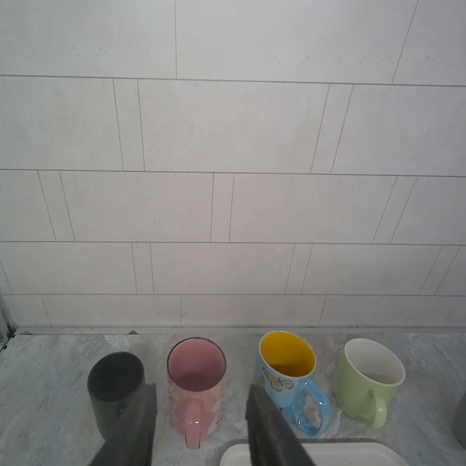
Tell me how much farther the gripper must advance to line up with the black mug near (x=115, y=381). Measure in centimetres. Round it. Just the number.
23
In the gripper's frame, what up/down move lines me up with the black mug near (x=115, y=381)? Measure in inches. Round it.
down 11
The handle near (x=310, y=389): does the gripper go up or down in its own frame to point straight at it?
down
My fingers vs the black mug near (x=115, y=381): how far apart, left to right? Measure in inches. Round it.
left 5
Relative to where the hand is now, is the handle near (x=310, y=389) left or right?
right
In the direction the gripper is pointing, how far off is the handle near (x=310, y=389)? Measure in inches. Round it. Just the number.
7
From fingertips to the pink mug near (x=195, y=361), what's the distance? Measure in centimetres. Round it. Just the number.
35
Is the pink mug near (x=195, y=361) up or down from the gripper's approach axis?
down
